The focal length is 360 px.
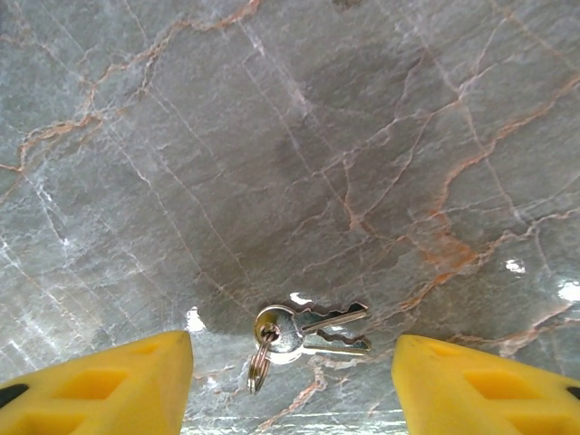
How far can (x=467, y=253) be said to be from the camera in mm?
81

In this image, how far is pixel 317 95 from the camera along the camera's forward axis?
77 millimetres

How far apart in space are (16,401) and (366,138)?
0.268 ft

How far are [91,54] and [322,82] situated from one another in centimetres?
5.6

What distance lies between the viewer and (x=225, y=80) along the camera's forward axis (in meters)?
0.080

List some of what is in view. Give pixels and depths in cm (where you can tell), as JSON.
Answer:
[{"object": "ring", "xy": [262, 360]}, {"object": "key", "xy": [335, 317], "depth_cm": 9.2}, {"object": "tabletop", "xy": [273, 136], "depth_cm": 8.2}]

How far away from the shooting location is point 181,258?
0.096 m

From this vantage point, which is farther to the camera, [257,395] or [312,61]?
[257,395]

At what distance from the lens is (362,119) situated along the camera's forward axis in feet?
0.253

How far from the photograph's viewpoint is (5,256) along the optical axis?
0.108 meters

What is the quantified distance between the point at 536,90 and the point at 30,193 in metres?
0.128

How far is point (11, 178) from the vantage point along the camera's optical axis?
0.326ft

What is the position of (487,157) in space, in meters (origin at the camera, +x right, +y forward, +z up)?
(0.041, 0.074, 0.012)

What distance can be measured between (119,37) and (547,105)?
0.094m

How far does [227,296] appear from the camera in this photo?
96 mm

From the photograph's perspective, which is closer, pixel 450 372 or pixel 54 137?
pixel 450 372

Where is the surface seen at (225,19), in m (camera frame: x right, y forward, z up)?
(-0.015, 0.076, 0.042)
